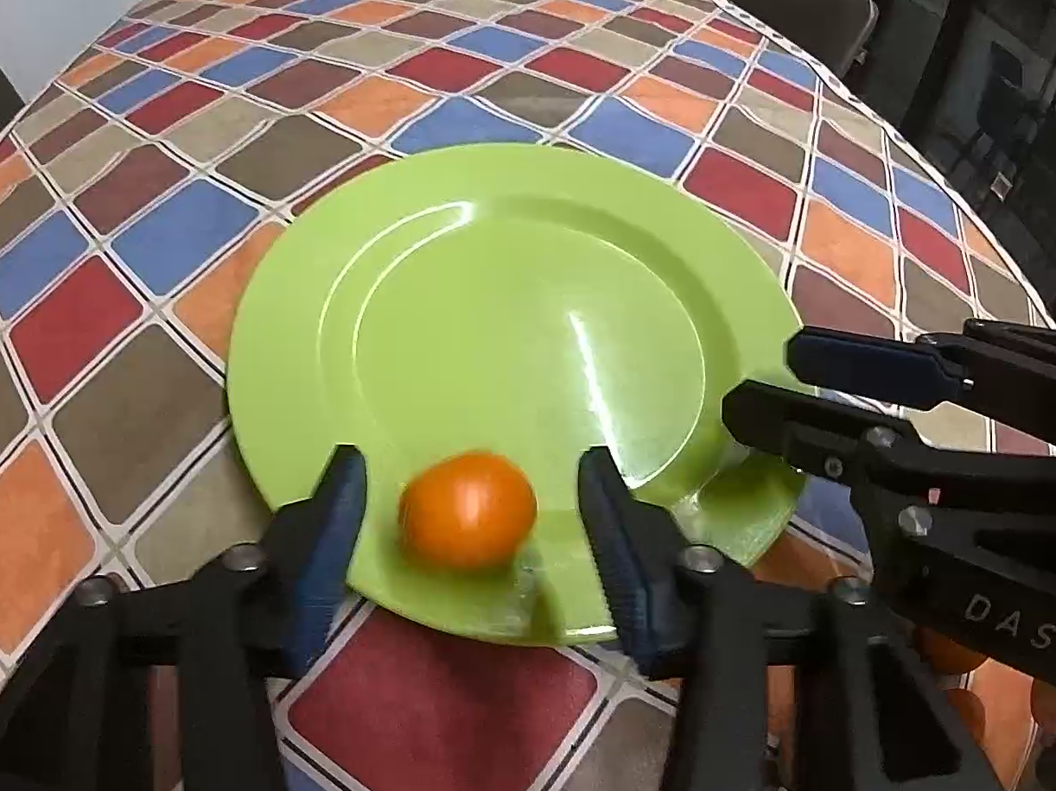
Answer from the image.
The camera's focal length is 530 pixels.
Q1. Is the width of the round orange tangerine above 2 cm? (yes/no)
A1. Yes.

Q2. checking depth order, the glossy green plastic plate or the round orange tangerine nearer the camera?
A2. The round orange tangerine.

